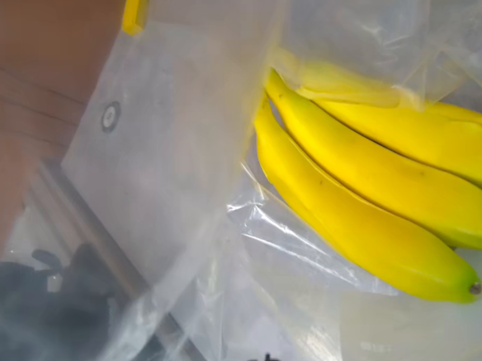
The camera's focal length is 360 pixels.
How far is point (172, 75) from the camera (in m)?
0.405
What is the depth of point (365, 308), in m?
0.226
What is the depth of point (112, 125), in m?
0.461
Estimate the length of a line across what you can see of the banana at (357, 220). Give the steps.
Real span ≈ 14.2 cm
Edge pixels: (256, 138), (458, 302)
Span in the image = √((458 - 256)² + (302 - 138)²) = 260 px
